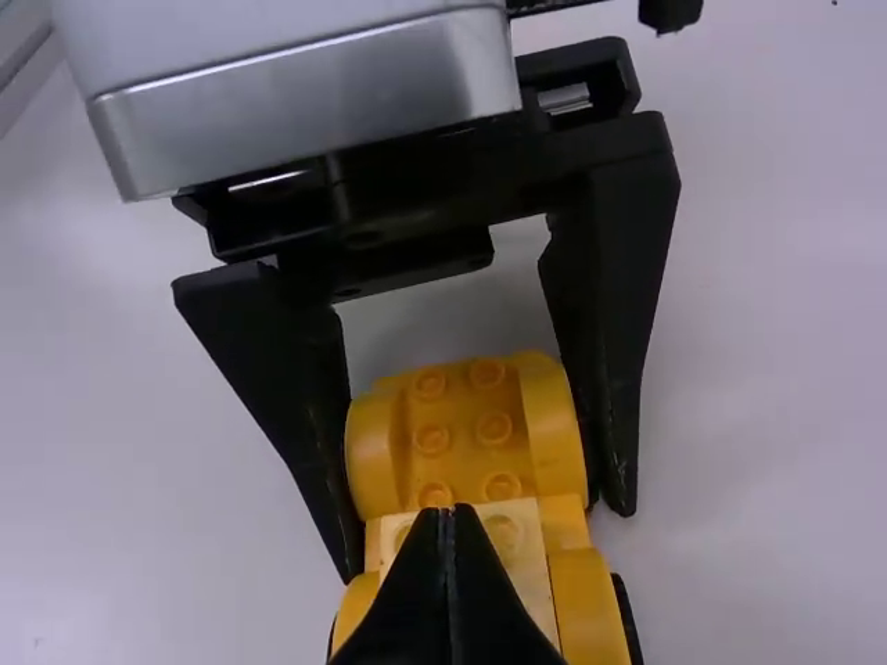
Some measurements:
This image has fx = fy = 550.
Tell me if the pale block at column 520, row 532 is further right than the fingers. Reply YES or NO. YES
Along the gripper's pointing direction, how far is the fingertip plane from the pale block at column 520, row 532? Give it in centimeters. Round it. 1 cm
